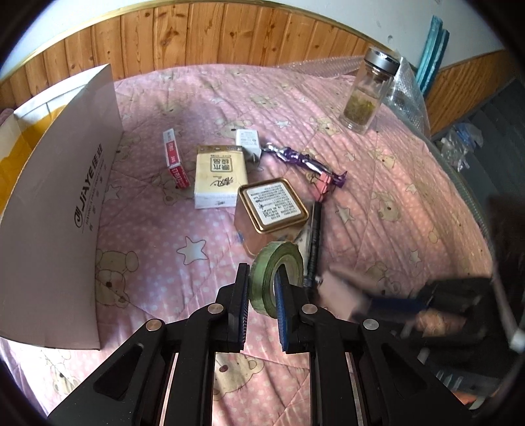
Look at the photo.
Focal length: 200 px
Which is farther away in this picture, the charger plug or the pen?

the charger plug

whats closer to the camera the tape roll or the gold square tin

the tape roll

Can the hand, opened 23 millimetres, get around the tissue pack? Yes or no?

no

From the camera's point of view, is the small carton or the jar farther away?

the jar

Find the depth of the tissue pack. Roughly is fine. Spell it out.

one hundred ninety-three millimetres

